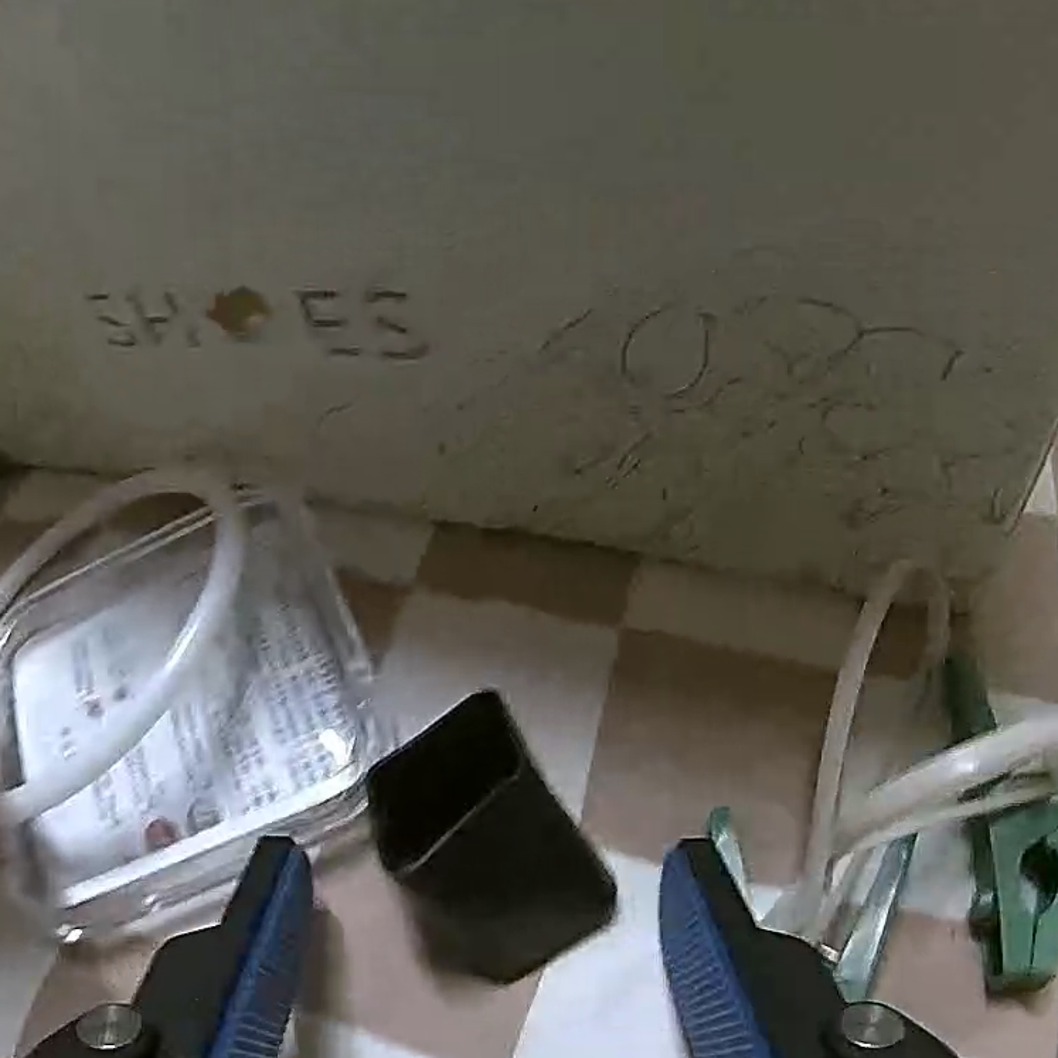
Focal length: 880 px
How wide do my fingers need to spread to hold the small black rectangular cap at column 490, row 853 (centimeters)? About 2.3cm
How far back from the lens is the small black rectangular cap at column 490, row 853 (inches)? About 4.2in
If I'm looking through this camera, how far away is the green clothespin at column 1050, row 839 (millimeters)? About 103mm
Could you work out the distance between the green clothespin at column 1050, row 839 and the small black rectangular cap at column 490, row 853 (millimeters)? About 79mm
